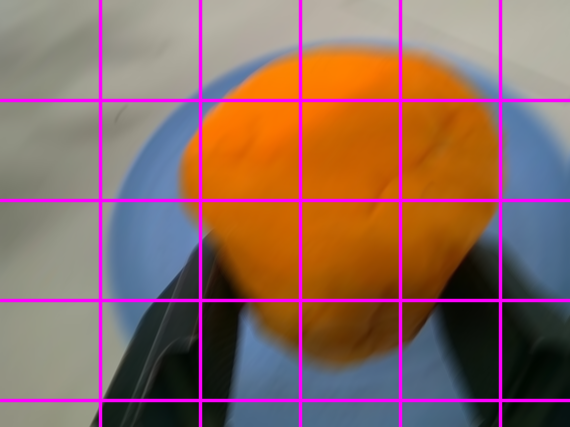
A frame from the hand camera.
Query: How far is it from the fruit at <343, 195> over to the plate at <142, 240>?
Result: 5.3 inches
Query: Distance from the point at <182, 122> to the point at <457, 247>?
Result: 7.0 inches
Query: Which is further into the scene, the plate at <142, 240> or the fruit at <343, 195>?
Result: The plate
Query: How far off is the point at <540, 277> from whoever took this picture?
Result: 5.4 inches
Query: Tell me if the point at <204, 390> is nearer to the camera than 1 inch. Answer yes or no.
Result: No
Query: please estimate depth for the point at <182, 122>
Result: 8.0 inches
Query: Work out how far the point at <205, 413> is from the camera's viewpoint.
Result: 2.6 inches
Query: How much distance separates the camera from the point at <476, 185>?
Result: 2.5 inches
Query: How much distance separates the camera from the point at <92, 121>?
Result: 9.6 inches
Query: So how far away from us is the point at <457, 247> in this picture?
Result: 2.4 inches
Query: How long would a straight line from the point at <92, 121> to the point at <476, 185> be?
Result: 10.0 inches
